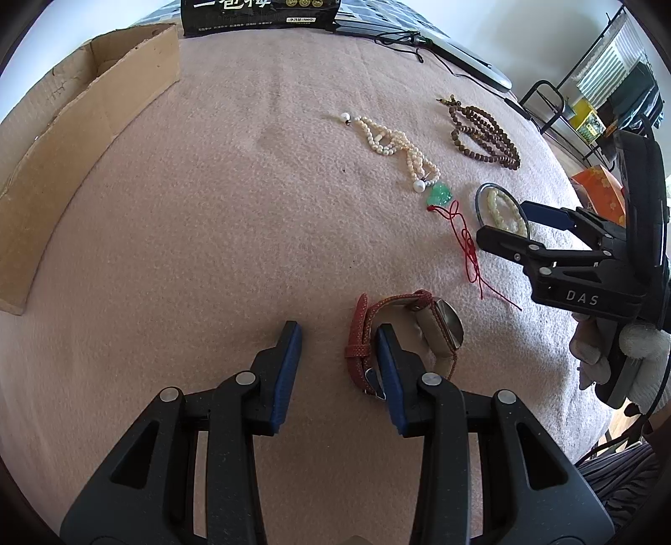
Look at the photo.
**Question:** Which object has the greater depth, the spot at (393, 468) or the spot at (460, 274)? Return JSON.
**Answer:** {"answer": "spot at (460, 274)"}

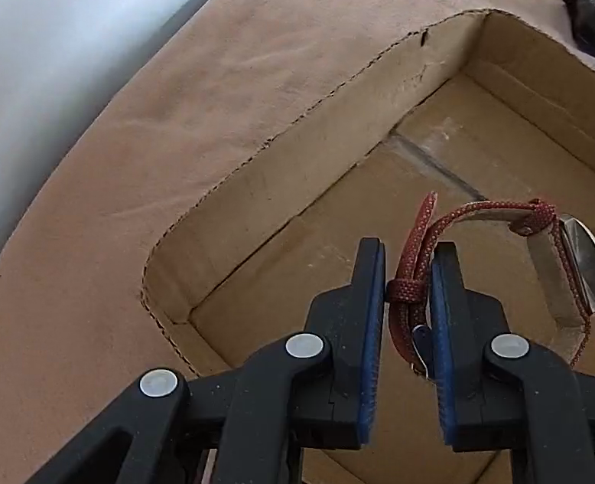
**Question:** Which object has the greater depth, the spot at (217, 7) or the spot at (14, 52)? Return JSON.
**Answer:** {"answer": "spot at (217, 7)"}

